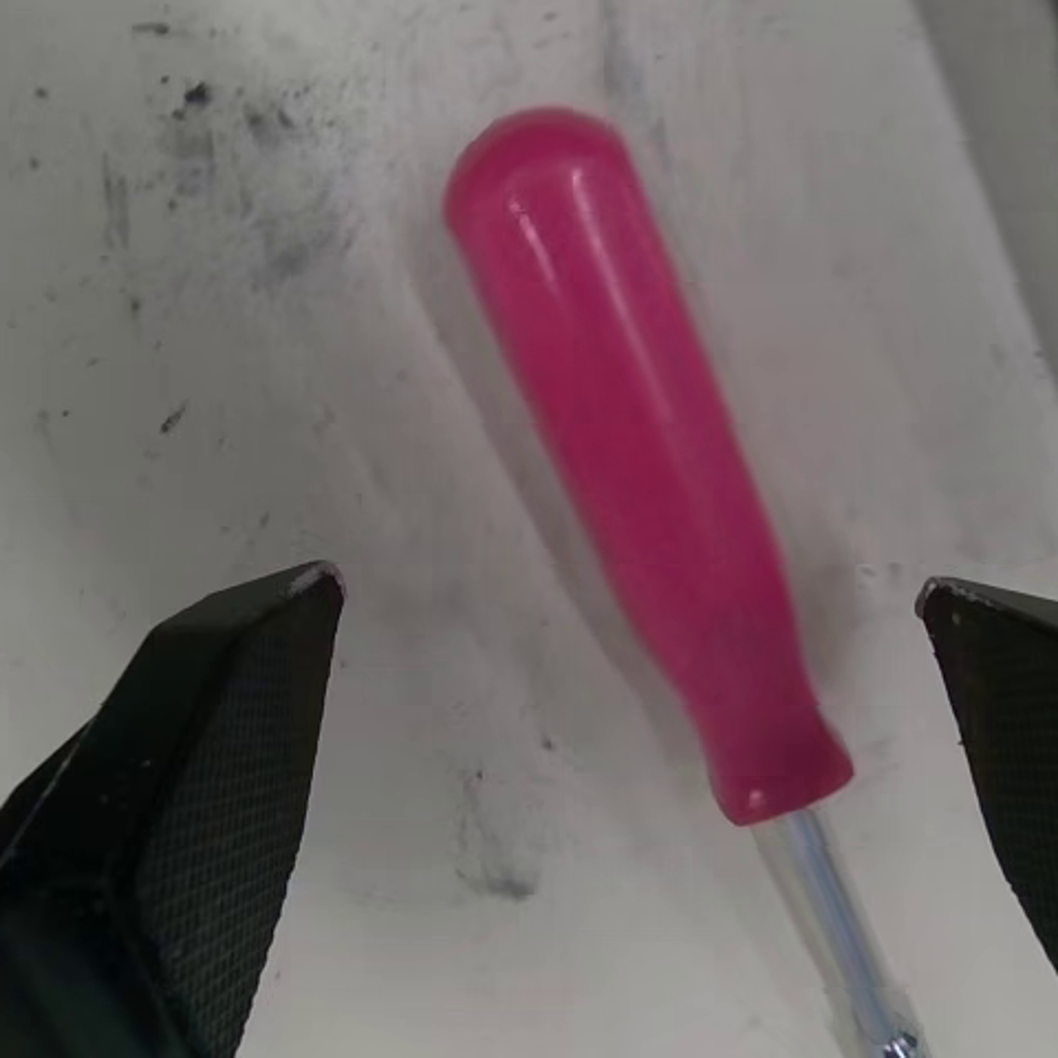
Width of the handle please. (in centimetres) Just the number. 1.8
Give me a length estimate for the handle. (in centimetres) Just the number. 8.3
